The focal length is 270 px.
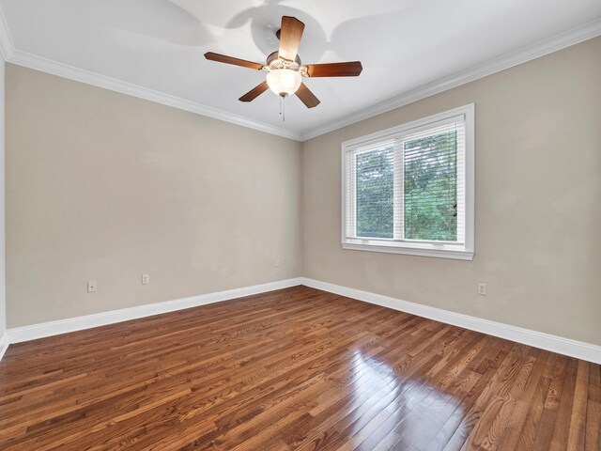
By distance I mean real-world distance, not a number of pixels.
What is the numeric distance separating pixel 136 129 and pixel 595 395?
4.75 metres

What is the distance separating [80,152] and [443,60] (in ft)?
12.7

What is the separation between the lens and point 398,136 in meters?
3.54

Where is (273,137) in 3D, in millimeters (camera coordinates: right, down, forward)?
(-455, -1493, 4570)

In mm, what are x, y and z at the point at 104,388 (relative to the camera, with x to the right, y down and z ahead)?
(-1359, 1131, 1866)

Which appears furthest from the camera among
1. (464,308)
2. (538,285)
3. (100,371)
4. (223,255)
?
(223,255)

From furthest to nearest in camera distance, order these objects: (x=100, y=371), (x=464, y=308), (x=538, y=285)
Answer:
1. (x=464, y=308)
2. (x=538, y=285)
3. (x=100, y=371)

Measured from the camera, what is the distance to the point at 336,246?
4.38 m

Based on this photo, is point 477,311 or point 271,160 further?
point 271,160

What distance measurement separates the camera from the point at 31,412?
5.31ft

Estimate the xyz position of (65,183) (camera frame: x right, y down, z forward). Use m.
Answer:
(-2.45, -0.43, 2.80)

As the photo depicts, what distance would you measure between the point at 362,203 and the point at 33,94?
3.98m

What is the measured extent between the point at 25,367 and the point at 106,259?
1164 mm

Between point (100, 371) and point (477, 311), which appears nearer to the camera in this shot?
point (100, 371)

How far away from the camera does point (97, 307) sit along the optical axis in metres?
2.97

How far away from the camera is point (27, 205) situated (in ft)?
8.59

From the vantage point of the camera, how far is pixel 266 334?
110 inches

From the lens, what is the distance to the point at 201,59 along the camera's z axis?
2.64 metres

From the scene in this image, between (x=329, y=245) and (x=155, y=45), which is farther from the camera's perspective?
(x=329, y=245)

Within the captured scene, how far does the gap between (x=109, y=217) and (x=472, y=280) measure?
4.06 meters

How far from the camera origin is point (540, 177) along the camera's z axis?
2.45 metres

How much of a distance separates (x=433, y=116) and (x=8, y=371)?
4.64 m

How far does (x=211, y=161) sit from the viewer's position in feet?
12.7
